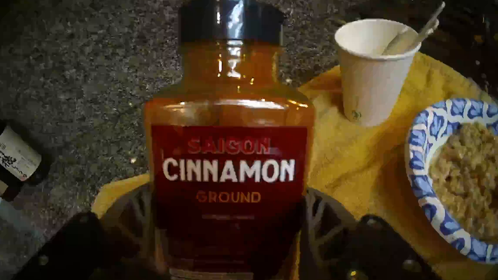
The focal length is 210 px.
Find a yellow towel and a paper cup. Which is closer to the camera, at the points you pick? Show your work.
Yellow towel: pixel (356, 165), depth ≈ 21.9 cm
Paper cup: pixel (374, 77), depth ≈ 18.8 cm
Compare the depths: 18.8 < 21.9
Closer: paper cup
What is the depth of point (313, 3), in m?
0.474
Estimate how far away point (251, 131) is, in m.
0.085
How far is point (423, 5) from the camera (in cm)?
38.6
